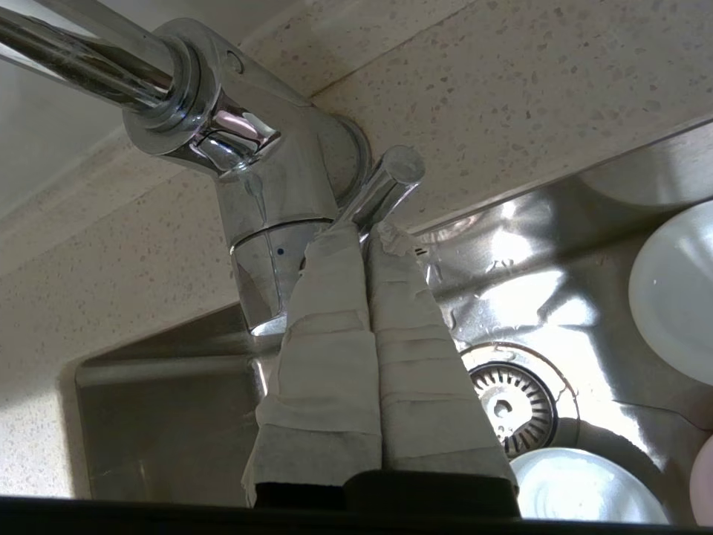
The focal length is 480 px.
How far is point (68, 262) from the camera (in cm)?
35.4
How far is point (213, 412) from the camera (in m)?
0.45
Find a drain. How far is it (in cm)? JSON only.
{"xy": [517, 402], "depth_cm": 40.4}
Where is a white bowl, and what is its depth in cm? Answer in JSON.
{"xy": [708, 270], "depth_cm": 34.4}
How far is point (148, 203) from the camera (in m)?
0.32
